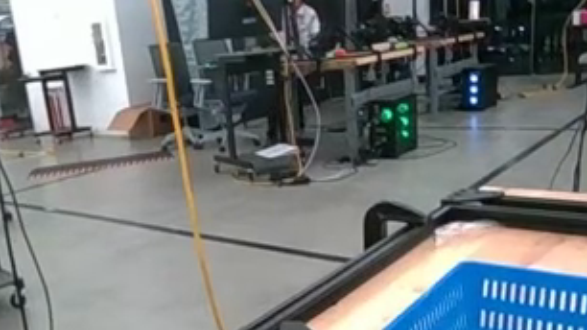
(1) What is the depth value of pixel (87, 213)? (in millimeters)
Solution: Its depth is about 4065 millimeters.
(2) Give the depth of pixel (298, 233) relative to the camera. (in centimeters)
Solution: It's about 322.6 centimeters away.
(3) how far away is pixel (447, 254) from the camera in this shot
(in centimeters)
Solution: It's about 68.8 centimeters away.
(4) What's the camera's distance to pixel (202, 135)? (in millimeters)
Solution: Depth: 5420 millimeters.
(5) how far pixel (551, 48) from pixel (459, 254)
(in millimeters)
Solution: Best guess: 5756 millimeters.
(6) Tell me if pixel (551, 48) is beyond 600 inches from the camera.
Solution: Nope
